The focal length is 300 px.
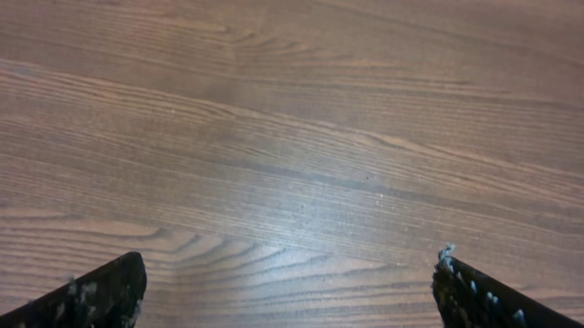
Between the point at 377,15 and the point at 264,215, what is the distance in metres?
0.362

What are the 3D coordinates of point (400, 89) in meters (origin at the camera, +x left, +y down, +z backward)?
(-0.153, -0.107, -0.422)

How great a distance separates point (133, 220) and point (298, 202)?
0.581 feet

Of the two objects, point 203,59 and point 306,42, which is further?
point 306,42

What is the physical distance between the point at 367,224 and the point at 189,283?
20.4 cm

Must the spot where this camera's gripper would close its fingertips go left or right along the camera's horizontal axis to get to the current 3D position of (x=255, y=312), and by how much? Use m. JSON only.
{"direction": "left", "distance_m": 0.037}

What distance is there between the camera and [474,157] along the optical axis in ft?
1.320

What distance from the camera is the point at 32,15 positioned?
14.64 inches

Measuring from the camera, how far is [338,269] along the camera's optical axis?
1.063 feet

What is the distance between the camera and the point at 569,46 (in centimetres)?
51.3

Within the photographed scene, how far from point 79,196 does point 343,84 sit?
1.123ft

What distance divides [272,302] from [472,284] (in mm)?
261

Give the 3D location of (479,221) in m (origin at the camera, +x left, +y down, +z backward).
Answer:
(-0.235, 0.073, -0.371)

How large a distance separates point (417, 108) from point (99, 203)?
16.17 inches

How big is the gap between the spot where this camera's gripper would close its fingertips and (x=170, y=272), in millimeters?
247

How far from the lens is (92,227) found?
299 mm

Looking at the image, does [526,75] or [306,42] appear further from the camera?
[526,75]

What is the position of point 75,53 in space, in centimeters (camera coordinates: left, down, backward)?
(26.9, -13.8, -36.3)

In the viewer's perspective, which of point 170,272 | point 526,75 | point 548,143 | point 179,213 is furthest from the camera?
point 526,75

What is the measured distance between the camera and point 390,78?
42.6cm

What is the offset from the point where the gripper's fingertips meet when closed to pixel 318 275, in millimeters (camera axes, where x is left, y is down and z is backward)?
(-28, 86, -223)

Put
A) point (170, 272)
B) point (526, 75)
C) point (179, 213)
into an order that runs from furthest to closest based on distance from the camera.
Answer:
point (526, 75) → point (179, 213) → point (170, 272)

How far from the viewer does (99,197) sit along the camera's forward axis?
310mm

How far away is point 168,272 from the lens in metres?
0.296

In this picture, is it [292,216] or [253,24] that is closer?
[292,216]

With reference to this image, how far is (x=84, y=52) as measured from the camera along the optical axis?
36.5 cm

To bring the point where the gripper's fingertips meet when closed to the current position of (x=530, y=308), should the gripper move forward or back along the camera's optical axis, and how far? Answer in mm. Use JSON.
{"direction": "back", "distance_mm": 33}
